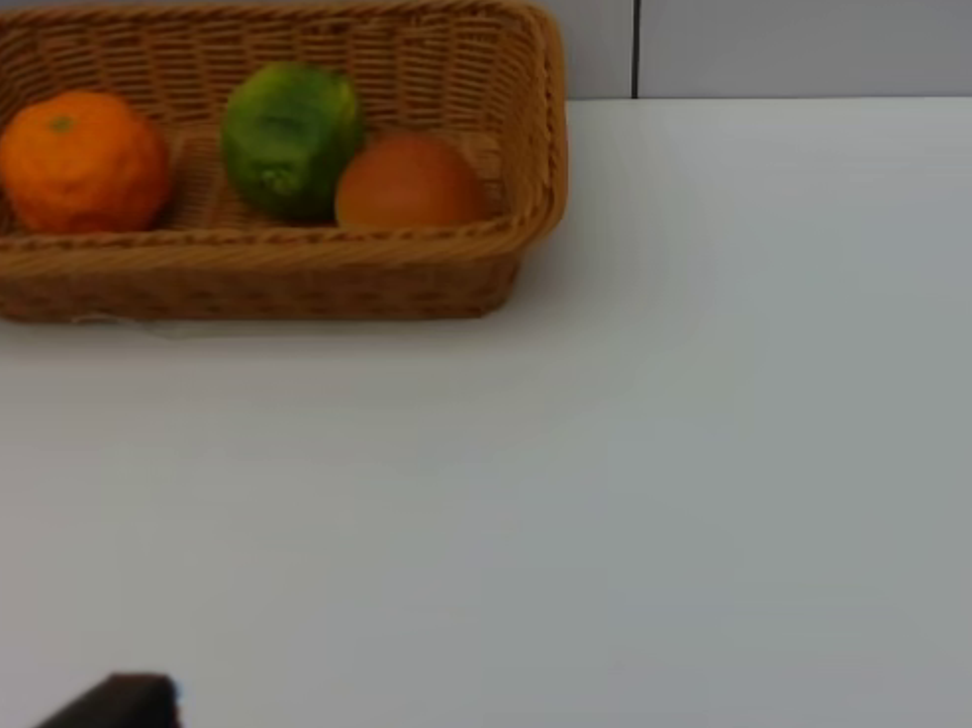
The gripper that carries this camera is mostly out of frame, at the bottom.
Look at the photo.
forward distance from the jaw tips along the tool axis to the tan basket at 252,275 (centimetres): 40.0
the tan basket at 252,275 lateral displacement relative to the gripper (centimetres): 15.4 left
